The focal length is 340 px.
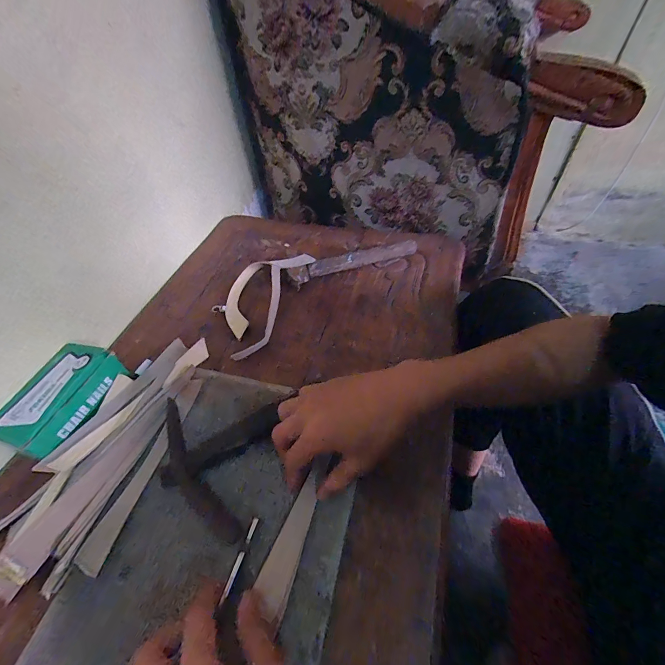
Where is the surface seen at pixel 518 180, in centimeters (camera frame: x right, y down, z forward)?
(27.6, -22.5, 50.2)

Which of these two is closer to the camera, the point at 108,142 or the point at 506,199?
the point at 108,142

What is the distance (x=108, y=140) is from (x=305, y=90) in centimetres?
28.9

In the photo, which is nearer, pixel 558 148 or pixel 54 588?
pixel 54 588

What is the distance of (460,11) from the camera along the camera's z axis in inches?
15.97

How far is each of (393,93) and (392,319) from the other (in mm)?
321

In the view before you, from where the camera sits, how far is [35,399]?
1.167ft

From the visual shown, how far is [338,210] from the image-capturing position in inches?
26.16

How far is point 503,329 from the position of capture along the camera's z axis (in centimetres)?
43.6

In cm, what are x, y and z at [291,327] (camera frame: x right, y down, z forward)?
(-5.6, -0.6, 46.5)

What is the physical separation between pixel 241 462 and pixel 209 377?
11.8 centimetres

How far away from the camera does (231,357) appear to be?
0.437 metres

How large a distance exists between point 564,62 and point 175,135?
541 millimetres

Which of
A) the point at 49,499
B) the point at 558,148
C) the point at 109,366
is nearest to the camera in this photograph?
the point at 49,499

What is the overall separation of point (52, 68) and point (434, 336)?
20.35 inches

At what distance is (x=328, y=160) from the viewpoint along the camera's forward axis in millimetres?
591

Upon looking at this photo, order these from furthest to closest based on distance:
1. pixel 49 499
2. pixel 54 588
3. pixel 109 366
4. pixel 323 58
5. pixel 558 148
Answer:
pixel 558 148 → pixel 323 58 → pixel 109 366 → pixel 49 499 → pixel 54 588

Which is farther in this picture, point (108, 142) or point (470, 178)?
point (470, 178)

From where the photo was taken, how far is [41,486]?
0.325m

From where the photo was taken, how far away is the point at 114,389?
1.281 feet

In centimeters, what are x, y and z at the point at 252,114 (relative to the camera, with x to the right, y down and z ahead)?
(-14.6, -40.0, 62.3)

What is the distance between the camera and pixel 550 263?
116.4cm

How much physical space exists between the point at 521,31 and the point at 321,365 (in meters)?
0.448
